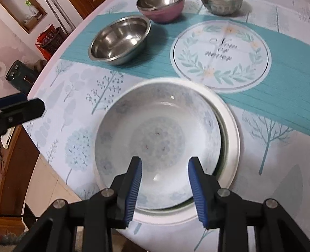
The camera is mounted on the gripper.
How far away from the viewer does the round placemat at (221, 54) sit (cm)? Approximately 27.4 cm.
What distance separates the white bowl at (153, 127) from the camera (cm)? I'd say 24.7 cm.
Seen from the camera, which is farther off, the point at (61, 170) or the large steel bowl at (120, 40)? Looks like the large steel bowl at (120, 40).
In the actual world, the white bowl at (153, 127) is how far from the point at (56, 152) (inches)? Approximately 9.1 in.
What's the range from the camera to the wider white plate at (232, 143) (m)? The depth is 0.198 m.
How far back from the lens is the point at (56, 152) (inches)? 12.4 in.
